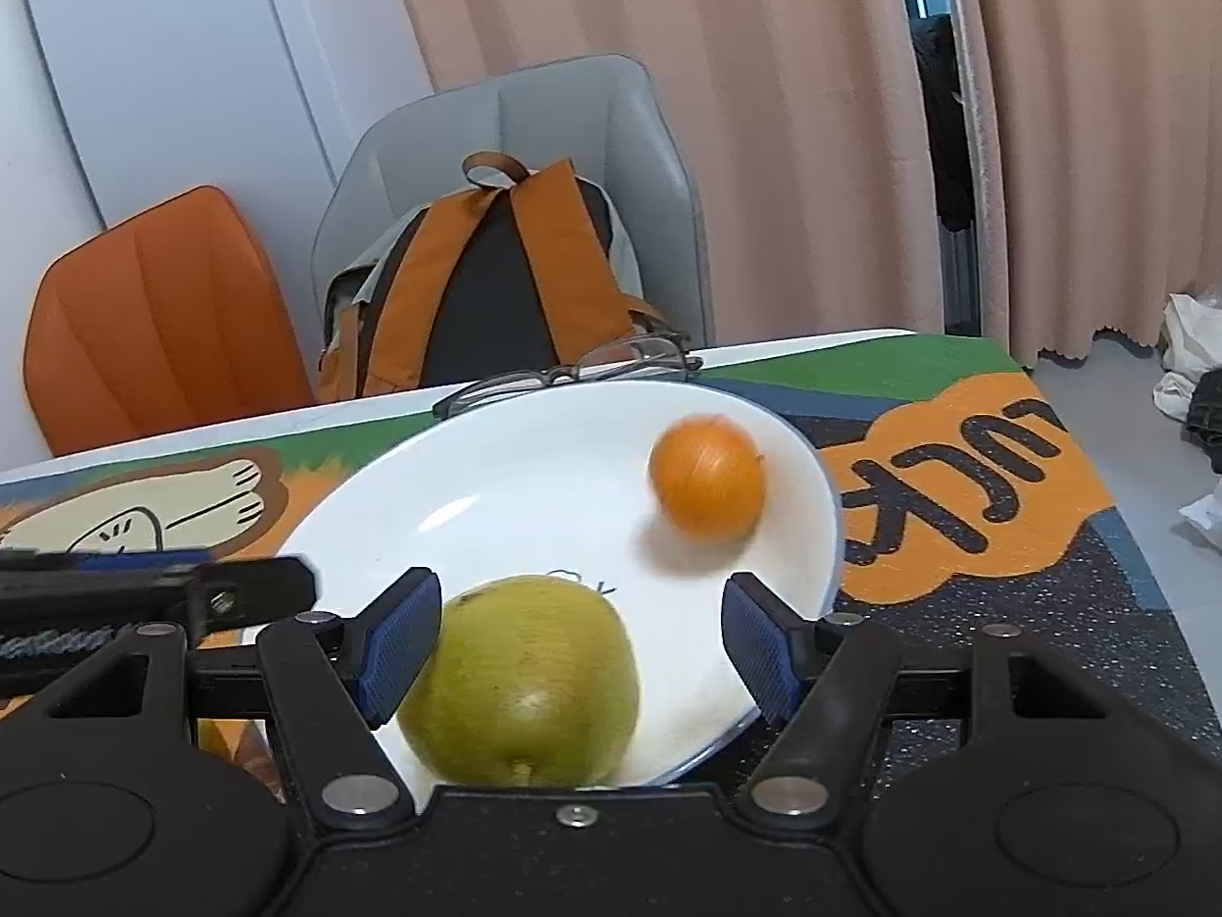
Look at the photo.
[request] Quick one: is the white fridge at (226, 32) farther from the lens than the white bowl at (532, 484), or closer?
[reply] farther
[request] If the robot picked up the white fridge at (226, 32), which horizontal direction would it need to carry it to reach the orange at (705, 466)?
[reply] right
[request] Is the orange at (705, 466) thinner than 0.6 inches across?
[reply] no
[request] In terms of distance from the camera, is the white fridge at (226, 32) closer or farther than the orange at (705, 466)?
[reply] farther
